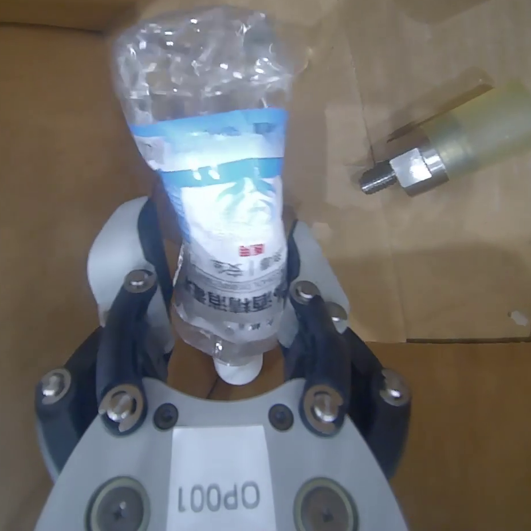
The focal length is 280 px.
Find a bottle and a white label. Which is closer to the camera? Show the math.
Bottle: at (204, 81), depth ≈ 8.2 cm
White label: at (219, 469), depth ≈ 5.5 cm
Compare the depths: 5.5 < 8.2
Closer: white label
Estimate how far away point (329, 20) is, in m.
0.107
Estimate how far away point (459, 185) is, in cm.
11.6
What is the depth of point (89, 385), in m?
0.068
